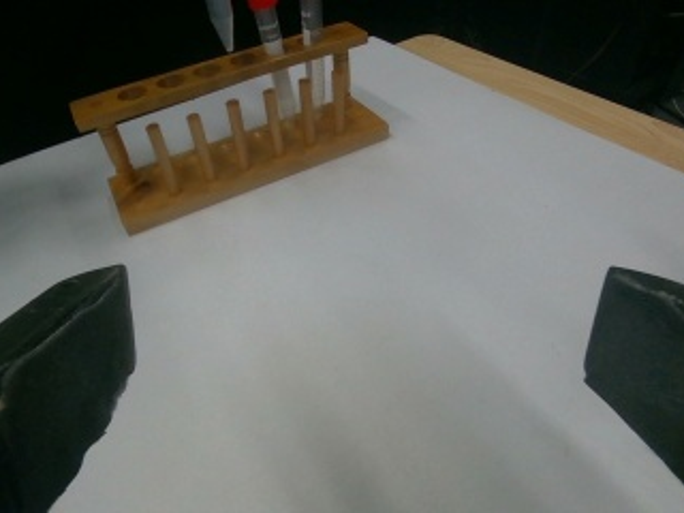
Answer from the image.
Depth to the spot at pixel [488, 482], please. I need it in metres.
0.217 m
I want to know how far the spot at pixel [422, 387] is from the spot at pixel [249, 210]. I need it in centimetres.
19.4 cm
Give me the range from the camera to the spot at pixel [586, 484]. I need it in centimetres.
21.6 cm
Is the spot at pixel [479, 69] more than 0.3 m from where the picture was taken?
yes
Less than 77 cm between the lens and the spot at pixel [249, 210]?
yes
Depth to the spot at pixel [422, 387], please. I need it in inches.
9.9 in
